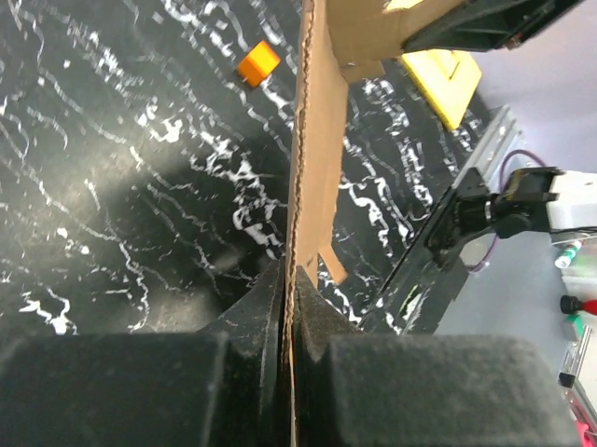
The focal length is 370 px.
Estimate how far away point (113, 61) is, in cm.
33.5
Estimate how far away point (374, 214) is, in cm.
50.1
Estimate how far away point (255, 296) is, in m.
0.10
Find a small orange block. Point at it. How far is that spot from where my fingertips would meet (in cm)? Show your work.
Where the fingertips would meet: at (287, 272), depth: about 14.9 cm
Small orange block: at (259, 62), depth: about 38.7 cm
Forward = object depth - fingertip depth = 38.7 - 14.9 = 23.8 cm
Right of the fingertips: about -3.2 cm
Down from the fingertips: about -19.2 cm
Total distance = sqrt(forward^2 + right^2 + down^2) = sqrt(23.8^2 + (-3.2)^2 + (-19.2)^2) = 30.7 cm
